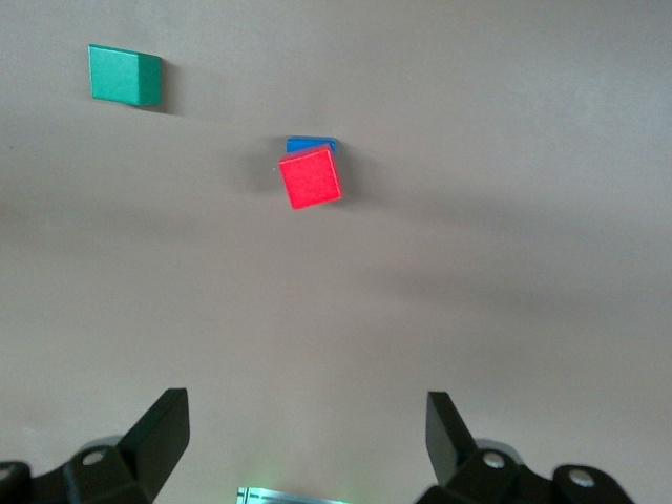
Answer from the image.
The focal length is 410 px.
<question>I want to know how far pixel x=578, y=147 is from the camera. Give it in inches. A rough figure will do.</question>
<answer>18 in.</answer>
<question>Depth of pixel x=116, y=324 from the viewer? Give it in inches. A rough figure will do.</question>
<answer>22 in.</answer>
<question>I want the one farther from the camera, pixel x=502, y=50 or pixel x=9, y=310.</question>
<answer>Pixel x=9, y=310.</answer>
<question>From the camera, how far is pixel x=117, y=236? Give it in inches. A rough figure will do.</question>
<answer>20 in.</answer>
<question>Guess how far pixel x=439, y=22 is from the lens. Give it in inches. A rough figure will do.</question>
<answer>16 in.</answer>
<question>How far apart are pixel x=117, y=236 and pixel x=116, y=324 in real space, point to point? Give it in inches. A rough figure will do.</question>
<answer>5 in.</answer>
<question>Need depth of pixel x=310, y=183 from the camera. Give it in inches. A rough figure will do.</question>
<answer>15 in.</answer>
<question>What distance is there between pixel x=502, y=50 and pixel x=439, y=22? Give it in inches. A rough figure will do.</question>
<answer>3 in.</answer>
